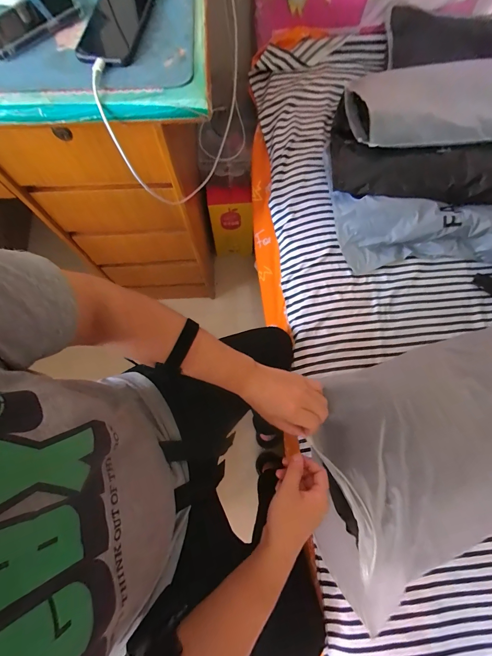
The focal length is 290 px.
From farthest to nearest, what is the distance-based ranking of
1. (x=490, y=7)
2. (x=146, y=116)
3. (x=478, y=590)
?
(x=490, y=7)
(x=478, y=590)
(x=146, y=116)

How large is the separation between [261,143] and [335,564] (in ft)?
3.287

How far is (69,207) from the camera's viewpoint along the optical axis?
0.671 metres

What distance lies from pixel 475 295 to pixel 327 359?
41.0 cm

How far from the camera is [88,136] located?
507 mm

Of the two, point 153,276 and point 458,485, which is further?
point 153,276

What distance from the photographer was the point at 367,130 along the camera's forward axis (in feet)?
2.127

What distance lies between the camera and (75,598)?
8.50 inches

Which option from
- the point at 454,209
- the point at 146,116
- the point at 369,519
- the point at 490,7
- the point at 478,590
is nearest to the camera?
the point at 369,519

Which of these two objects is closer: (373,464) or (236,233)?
(373,464)

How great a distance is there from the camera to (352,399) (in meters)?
0.434

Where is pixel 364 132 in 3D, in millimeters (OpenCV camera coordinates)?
(265, -433, 663)

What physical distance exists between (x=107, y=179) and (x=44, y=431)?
54.6 centimetres

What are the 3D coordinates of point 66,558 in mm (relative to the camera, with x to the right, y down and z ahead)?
(-142, 183, 226)

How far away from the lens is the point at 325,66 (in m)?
0.825

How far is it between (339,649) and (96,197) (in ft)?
3.230

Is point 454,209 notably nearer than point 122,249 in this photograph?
Yes

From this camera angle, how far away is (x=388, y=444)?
15.61 inches

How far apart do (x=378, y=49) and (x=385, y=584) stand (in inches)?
46.74

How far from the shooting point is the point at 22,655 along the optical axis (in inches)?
6.76

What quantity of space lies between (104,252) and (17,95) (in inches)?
16.92

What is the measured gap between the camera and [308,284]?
2.209 ft

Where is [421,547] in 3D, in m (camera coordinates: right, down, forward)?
(0.236, 0.294, 0.370)
